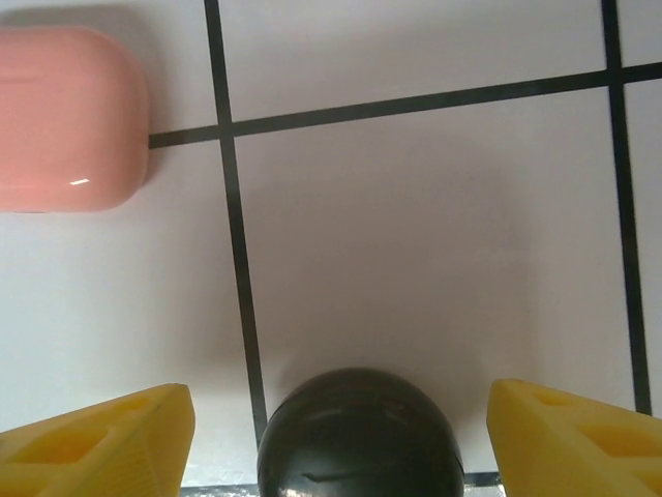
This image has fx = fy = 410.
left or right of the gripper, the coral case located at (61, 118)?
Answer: left
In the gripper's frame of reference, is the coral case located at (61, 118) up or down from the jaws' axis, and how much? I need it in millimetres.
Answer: up by 58 millimetres
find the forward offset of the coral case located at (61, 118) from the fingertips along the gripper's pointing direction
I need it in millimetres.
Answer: about 29 millimetres
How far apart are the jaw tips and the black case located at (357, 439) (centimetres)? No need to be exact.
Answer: about 1 centimetre
